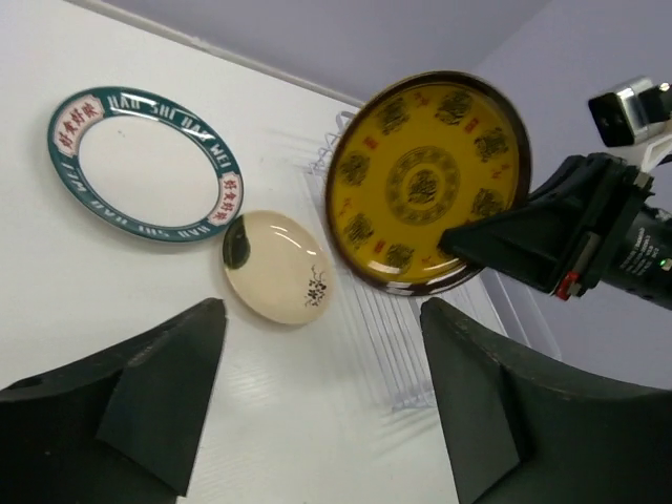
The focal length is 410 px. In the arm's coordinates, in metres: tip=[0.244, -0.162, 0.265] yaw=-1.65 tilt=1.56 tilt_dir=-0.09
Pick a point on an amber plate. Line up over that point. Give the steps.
Amber plate: at (425, 179)
Going straight down, the gripper lands at: (123, 446)
Gap right in the picture ≈ 0.085 m
Gap up in the picture ≈ 0.133 m
Picture right, in the arm's axes = (cos(yaw), sin(yaw)) = (cos(-1.65), sin(-1.65)) = (-0.079, -0.997)
Picture up, in the arm's axes = (-sin(yaw), cos(yaw)) = (0.997, -0.079)
Move = gap right × picture right + gap up × picture up = 0.085 × (-0.079, -0.997) + 0.133 × (0.997, -0.079) = (0.126, -0.095) m
New position = tip + move = (0.244, -0.162) + (0.126, -0.095) = (0.370, -0.257) m
Distance to move = √(0.126² + (-0.095)²) = 0.158 m
Lined up already (within 0.02 m)? 0.158 ≥ 0.02, so no
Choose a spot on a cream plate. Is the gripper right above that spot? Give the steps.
Cream plate: at (278, 266)
Going straight down, the gripper lands at: (123, 446)
Gap right in the picture ≈ 0.112 m
Gap up in the picture ≈ 0.222 m
Picture right, in the arm's axes = (cos(yaw), sin(yaw)) = (cos(-1.65), sin(-1.65)) = (-0.079, -0.997)
Picture up, in the arm's axes = (-sin(yaw), cos(yaw)) = (0.997, -0.079)
Move = gap right × picture right + gap up × picture up = 0.112 × (-0.079, -0.997) + 0.222 × (0.997, -0.079) = (0.212, -0.129) m
New position = tip + move = (0.244, -0.162) + (0.212, -0.129) = (0.456, -0.291) m
Distance to move = √(0.212² + (-0.129)²) = 0.248 m
Lined up (within 0.02 m)? 0.248 ≥ 0.02, so no
